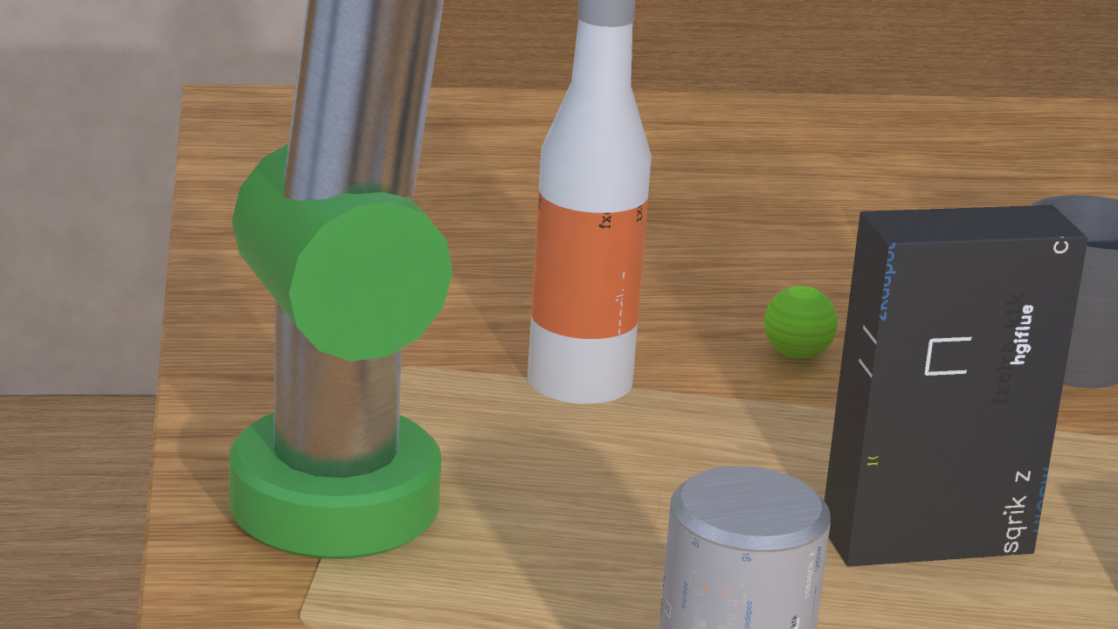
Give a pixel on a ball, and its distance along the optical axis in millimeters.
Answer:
(800, 322), 1323 millimeters

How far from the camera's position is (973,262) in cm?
107.5

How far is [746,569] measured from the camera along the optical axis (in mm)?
920

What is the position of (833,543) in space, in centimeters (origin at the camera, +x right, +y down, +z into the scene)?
(13.8, 11.5, 115.2)

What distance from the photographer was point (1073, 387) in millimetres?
1337

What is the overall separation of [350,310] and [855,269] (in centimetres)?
24.4

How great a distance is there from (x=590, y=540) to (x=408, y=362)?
0.216m

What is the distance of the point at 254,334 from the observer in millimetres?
1336

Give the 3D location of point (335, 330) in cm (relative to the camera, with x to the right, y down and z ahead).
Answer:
(-10.3, 0.7, 106.3)

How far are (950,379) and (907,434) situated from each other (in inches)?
1.35

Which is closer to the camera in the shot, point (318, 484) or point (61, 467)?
point (318, 484)

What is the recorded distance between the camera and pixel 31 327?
8.709 feet

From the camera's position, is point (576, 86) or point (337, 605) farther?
point (576, 86)

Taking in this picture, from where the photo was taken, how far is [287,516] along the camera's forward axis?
1102mm

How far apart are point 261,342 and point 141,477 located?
1.257m

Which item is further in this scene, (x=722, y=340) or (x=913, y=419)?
(x=722, y=340)

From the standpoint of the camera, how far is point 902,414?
1.103 meters

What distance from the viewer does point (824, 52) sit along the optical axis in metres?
4.040
